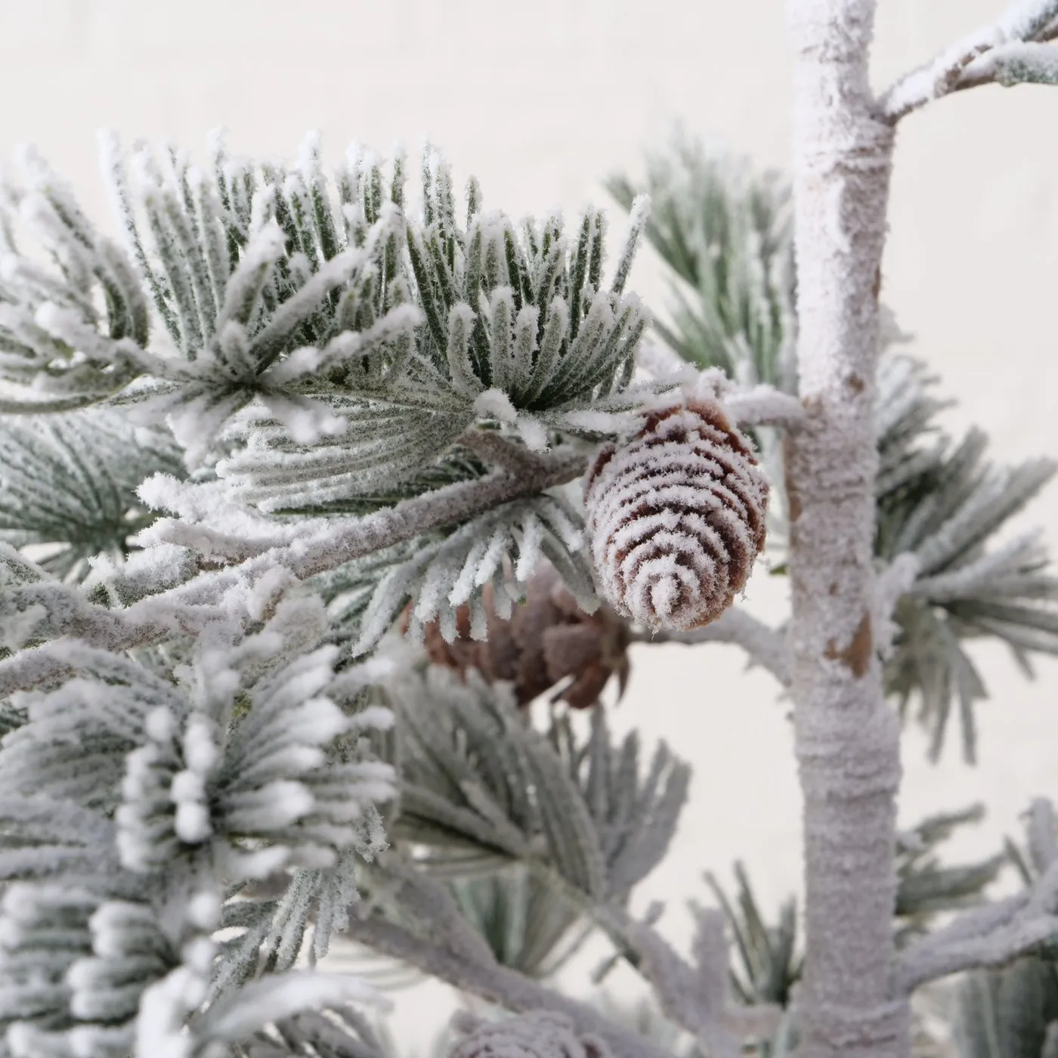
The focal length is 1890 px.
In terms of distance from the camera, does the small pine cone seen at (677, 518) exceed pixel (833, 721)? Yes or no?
no

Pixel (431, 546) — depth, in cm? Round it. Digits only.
43

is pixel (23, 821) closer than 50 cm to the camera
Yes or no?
yes

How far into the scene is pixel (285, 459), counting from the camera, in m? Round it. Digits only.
0.40

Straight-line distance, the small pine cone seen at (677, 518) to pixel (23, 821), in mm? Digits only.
140

